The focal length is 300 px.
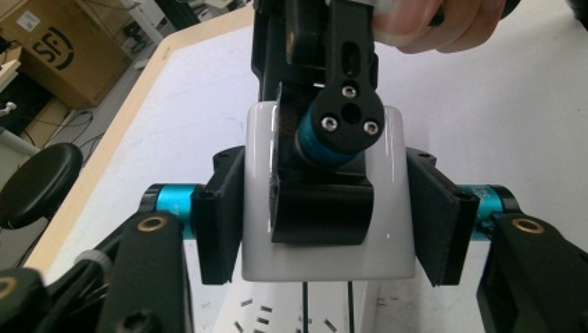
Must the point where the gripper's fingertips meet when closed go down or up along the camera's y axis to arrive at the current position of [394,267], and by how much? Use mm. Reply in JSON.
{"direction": "down", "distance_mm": 20}

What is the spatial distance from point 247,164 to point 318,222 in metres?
0.03

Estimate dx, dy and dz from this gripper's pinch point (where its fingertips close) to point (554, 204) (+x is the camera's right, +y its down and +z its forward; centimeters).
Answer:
(14.4, 1.5, 6.3)

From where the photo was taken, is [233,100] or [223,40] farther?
[223,40]

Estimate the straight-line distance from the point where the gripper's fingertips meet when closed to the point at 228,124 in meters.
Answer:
0.25

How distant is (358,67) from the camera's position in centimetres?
8.6

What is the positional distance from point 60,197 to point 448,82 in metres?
1.10

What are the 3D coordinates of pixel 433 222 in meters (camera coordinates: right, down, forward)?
(0.036, 0.014, 0.077)

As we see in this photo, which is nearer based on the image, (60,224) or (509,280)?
(509,280)

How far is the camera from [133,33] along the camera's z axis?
2.48 m

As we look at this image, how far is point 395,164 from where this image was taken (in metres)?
0.09

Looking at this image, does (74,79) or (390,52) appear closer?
(390,52)

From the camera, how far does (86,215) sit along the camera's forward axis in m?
0.34

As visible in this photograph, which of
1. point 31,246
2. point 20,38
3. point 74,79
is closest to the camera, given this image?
point 31,246

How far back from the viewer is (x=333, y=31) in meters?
0.09

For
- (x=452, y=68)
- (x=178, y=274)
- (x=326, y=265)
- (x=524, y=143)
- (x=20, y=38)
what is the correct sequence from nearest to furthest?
1. (x=178, y=274)
2. (x=326, y=265)
3. (x=524, y=143)
4. (x=452, y=68)
5. (x=20, y=38)

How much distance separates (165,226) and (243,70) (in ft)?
1.17

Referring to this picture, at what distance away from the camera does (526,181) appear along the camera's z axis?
0.621 ft

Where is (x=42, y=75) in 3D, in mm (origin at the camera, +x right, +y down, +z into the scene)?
(-1667, -602, 1976)

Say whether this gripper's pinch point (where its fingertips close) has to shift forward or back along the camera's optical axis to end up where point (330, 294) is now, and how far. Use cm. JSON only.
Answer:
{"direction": "forward", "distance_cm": 5.4}

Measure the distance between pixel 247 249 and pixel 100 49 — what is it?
2698 mm

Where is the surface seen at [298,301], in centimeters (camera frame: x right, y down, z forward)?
(0.3, 7.7, 17.1)

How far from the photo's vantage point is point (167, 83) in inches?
17.81

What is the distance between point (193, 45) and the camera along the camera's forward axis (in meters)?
0.49

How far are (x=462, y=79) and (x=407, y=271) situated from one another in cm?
22.5

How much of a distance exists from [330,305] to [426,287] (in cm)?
6.0

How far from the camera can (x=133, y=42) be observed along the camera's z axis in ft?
8.13
